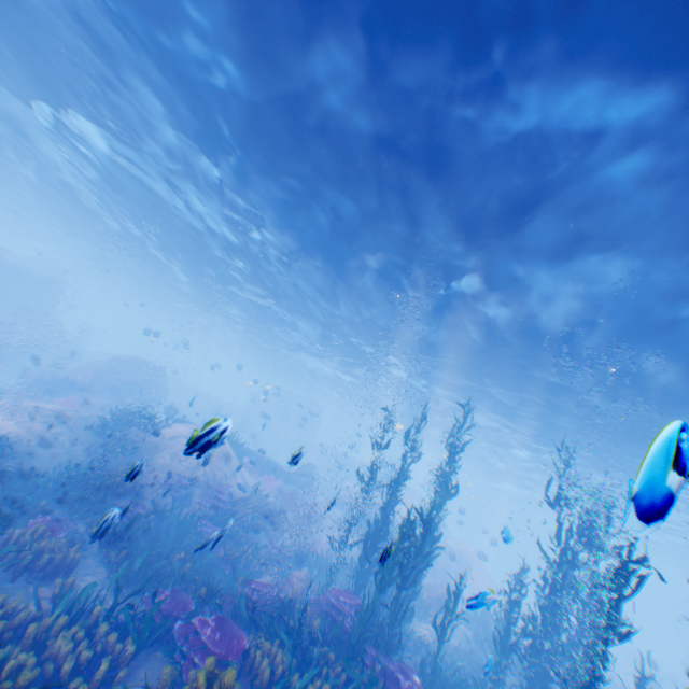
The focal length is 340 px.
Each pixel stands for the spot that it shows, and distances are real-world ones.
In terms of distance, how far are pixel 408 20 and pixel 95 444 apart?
17591mm

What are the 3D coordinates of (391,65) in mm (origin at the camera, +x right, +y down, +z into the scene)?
(1007, -6009, 7410)

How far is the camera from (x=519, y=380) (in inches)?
707

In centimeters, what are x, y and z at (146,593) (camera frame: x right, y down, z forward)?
(-478, 602, 833)

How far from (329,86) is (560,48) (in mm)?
4924

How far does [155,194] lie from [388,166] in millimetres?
13567

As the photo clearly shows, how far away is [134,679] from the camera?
6086mm

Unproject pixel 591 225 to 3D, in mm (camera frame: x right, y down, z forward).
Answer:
(6186, -2978, 8625)

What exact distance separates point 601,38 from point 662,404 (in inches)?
565

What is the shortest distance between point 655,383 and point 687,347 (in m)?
2.98

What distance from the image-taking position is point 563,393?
17078 mm

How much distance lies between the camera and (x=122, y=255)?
3075cm

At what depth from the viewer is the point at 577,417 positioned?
18766mm

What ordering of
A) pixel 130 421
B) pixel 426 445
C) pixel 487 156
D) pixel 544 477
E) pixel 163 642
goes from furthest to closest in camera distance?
pixel 426 445
pixel 544 477
pixel 130 421
pixel 487 156
pixel 163 642

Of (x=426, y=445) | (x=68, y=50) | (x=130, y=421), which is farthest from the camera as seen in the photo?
(x=426, y=445)

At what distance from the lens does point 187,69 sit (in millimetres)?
9844

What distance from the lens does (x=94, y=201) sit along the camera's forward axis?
22172mm

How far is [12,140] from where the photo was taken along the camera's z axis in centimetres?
1939

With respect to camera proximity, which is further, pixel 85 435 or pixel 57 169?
pixel 57 169

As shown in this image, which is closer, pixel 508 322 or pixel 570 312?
pixel 570 312

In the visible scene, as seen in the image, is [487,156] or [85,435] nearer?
[487,156]

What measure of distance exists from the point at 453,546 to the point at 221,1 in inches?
1354

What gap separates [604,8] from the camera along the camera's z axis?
536 cm
